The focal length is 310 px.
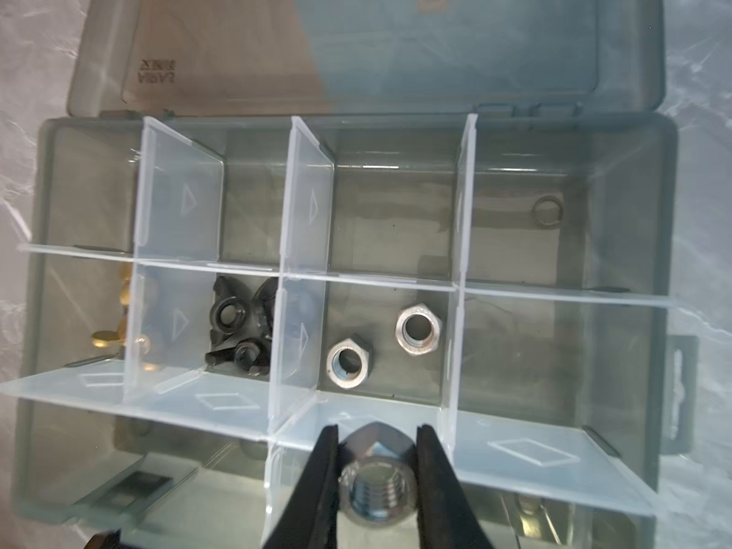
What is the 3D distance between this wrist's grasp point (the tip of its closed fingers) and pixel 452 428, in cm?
3.8

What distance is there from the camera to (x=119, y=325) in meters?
0.204

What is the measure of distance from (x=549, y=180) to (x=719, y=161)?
0.260 feet

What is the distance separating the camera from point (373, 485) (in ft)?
0.233

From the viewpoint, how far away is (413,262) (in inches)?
6.83

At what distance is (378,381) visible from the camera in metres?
0.178

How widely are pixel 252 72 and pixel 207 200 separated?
0.083 meters

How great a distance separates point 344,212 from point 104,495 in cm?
19.7

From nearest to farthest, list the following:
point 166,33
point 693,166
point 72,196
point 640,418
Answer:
point 640,418, point 693,166, point 72,196, point 166,33

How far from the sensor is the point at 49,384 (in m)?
0.162

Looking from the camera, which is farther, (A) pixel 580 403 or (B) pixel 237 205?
(B) pixel 237 205

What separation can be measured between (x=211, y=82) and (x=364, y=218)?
0.134 metres

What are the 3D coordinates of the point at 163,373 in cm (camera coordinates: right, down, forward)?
(-10.4, 4.7, 16.4)

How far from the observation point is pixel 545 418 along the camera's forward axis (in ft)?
0.525

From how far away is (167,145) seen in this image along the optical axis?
0.506 feet

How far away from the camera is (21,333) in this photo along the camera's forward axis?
239 mm

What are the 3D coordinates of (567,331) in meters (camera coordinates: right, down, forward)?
(0.105, 0.028, 0.158)

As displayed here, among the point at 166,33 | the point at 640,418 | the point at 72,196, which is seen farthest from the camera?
the point at 166,33

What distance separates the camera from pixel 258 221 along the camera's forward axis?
7.64 inches

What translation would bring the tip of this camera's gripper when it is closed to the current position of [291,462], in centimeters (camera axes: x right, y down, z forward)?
(-3.8, 3.5, 5.3)

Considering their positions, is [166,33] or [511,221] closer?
[511,221]

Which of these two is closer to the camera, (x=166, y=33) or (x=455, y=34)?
(x=455, y=34)

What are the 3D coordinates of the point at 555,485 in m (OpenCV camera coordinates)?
(0.068, 0.071, 0.110)

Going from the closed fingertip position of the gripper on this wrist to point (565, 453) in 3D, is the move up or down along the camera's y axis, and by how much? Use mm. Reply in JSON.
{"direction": "down", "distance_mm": 24}

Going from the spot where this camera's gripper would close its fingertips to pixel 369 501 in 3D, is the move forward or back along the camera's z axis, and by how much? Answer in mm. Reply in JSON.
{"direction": "back", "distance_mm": 29}

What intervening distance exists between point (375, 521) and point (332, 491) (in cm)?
1.0

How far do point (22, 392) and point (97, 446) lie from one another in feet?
0.254
